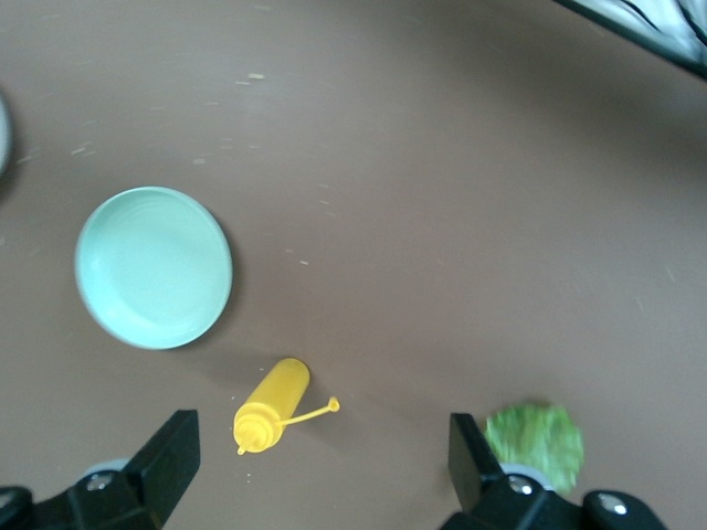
From where the picture was taken, pixel 372,431 is about 54.0 centimeters away.
Measured from the camera, pixel 435,86 is 48.6 centimeters away.
The Euclidean distance from pixel 289,61 to pixel 306,189 measures 15.1 centimeters.
The camera is separated from pixel 423,108 by 49.0 centimeters.
Measured in 3D, the distance from pixel 435,86 to pixel 423,108 is 2.8 centimeters.
From the viewpoint of this photo, pixel 93,112 is 53.3 centimeters away.
